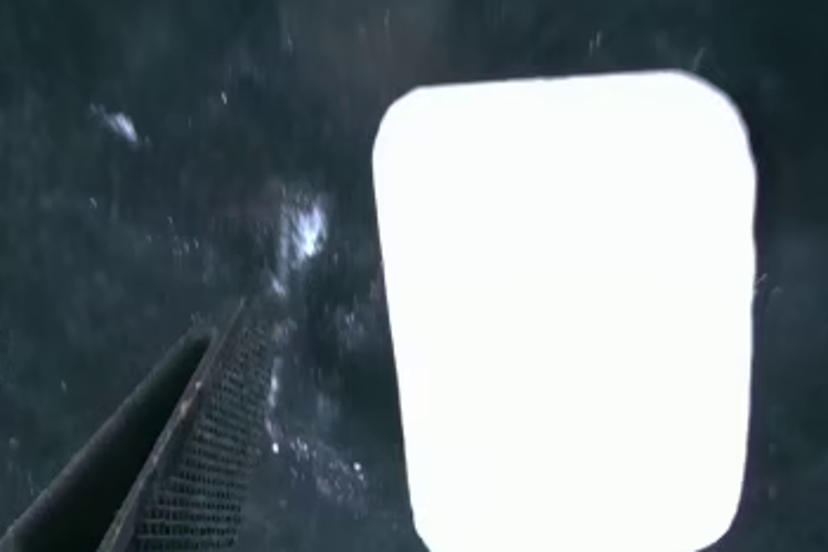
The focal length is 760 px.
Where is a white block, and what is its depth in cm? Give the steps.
Position in the image: (564, 187)
Endpoints: (393, 334), (748, 312)
Size in pixels = √((748 − 393)² + (334 − 312)²) = 356 px
Physical size ≈ 5.7 cm
Depth = focal length × physical size ÷ size in pixels = 760 × 5.7 ÷ 356 = 12.2 cm
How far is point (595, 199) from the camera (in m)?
0.115
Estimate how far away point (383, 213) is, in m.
0.118
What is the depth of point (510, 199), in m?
0.116
